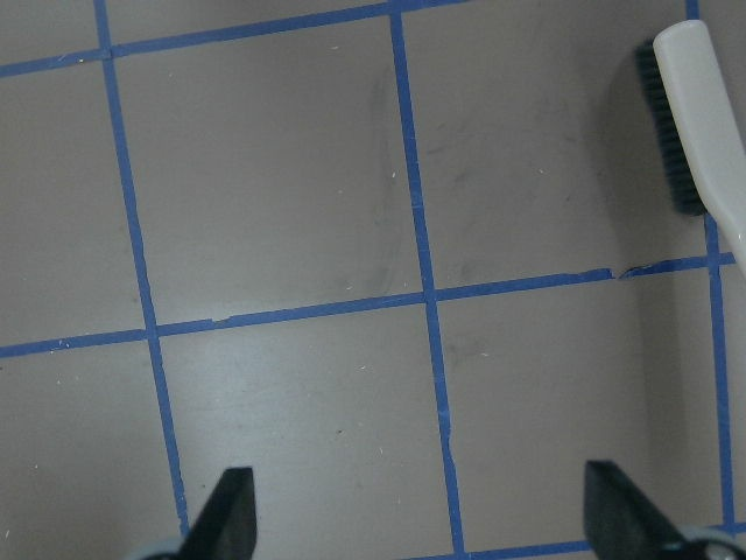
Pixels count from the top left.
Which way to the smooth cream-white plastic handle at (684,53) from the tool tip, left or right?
Right.
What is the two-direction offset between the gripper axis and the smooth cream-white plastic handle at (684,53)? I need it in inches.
Right by 8.2in, then up by 7.8in.
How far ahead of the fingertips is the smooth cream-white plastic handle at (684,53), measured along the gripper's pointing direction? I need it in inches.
9.9in.
